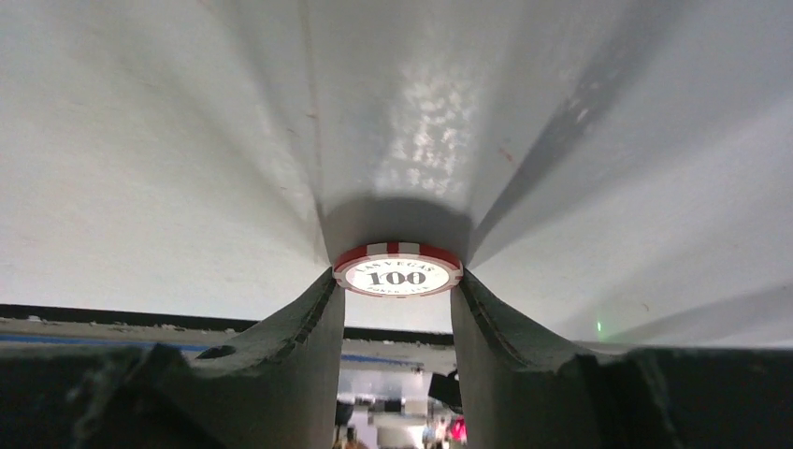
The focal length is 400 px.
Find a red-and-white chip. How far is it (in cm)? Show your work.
Pixel: (397, 268)
Opposite edges: (334, 270), (462, 270)
Span in pixels = 462 - 334 = 128 px
Physical span ~ 4.0 cm
Depth = focal length * physical span / span in pixels = 400 * 4.0 / 128 = 12.5 cm
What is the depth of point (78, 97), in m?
0.074
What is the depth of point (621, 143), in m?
0.081
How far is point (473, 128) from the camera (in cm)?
7.9
